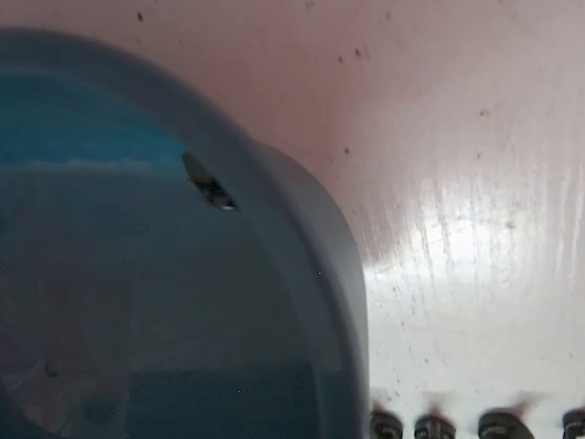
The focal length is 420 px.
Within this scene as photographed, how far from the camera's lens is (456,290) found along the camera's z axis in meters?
0.157

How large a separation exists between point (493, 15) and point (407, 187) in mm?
55

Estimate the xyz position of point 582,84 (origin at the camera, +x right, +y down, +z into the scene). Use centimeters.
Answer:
(8.1, -3.5, 10.6)

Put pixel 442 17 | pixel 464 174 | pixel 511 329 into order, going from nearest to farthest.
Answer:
pixel 442 17
pixel 464 174
pixel 511 329

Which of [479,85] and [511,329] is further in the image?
[511,329]

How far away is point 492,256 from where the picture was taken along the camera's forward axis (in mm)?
144

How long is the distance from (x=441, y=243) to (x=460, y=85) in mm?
55

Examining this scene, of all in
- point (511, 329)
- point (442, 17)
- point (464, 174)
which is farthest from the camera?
point (511, 329)

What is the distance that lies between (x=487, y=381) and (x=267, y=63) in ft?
0.511

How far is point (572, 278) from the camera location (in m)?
0.137

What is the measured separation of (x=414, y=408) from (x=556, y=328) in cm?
8.4

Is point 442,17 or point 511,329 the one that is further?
point 511,329

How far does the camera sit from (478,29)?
0.109 meters

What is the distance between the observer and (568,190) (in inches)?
4.79

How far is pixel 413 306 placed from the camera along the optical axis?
0.169 m

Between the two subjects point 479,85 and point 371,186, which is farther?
point 371,186

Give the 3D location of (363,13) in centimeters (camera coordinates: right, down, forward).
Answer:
(2.1, -5.4, 11.7)

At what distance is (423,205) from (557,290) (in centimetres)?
6.0

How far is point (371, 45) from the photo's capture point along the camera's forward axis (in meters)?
0.121

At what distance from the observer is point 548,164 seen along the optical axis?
0.120m

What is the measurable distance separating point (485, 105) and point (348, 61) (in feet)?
0.141

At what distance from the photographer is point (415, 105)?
12.6 cm

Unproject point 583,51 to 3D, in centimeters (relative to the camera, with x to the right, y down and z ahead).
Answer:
(7.8, -4.2, 10.2)
